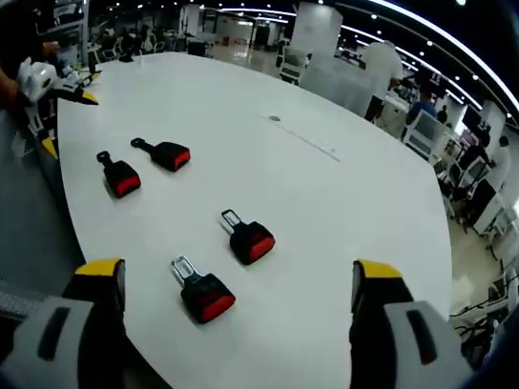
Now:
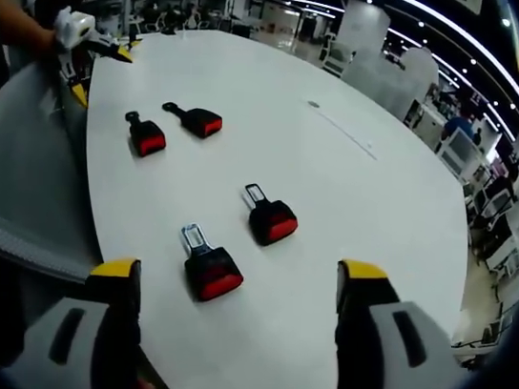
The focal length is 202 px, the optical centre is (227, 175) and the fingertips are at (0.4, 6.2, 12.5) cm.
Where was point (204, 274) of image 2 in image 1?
[199, 299]
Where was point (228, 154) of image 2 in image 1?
[200, 184]
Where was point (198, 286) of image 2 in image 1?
[197, 311]
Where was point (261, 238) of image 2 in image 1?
[244, 259]
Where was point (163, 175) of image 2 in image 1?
[143, 213]
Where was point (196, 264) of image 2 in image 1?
[190, 292]
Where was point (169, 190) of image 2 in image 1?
[151, 226]
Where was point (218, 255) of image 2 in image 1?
[209, 281]
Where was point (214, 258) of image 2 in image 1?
[205, 284]
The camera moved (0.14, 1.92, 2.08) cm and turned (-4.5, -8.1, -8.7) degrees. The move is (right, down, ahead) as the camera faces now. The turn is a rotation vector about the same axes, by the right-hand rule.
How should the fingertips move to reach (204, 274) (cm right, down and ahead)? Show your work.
Match in image 1: (199, 299)
Lens distortion: too large to triangulate
Estimated depth ≈ 18.1 cm
Right of the camera ≈ -2.3 cm
Down from the camera ≈ 9.7 cm
Offset = (right, down, depth) - fingertips = (-2.3, 9.7, 18.1) - (0.4, 6.2, 12.5) = (-2.7, 3.5, 5.6) cm
Between the fingers? no
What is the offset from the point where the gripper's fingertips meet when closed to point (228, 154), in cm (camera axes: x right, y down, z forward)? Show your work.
Match in image 1: (200, 184)
Lens distortion: small
Without the rotation = (200, 184) rotated by (4.5, 8.1, 8.7) degrees = (229, 166)
Disparity in y = 166 - 154 = 12 px
Pixels from centre = 166 - 175 = -9 px
Depth = (focal length × move down - pixels from centre × move ahead) / disparity = (202 × 1.92 - (-9) × 2.08) / 12 = (387.84 - (-18.72)) / 12 = 406.56 / 12 = 33.9 cm
Right of the camera = (x - centre x) × depth / focal length = (228 - 227) × 33.9 / 202 = 0.2 cm
Down from the camera = (y - centre y) × depth / focal length = (154 - 175) × 33.9 / 202 = -3.5 cm
Offset = (right, down, depth) - fingertips = (0.2, -3.5, 33.9) - (0.4, 6.2, 12.5) = (-0.2, -9.7, 21.4) cm
Between the fingers? no
